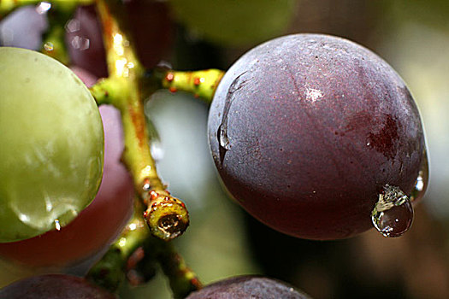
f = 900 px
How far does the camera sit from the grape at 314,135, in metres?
0.072 m.
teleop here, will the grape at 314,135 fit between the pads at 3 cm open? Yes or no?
Yes.
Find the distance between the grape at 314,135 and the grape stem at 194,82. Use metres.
0.016 m.
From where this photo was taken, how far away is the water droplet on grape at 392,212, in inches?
2.9 in.
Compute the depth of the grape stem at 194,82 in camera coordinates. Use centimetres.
8.3 cm.
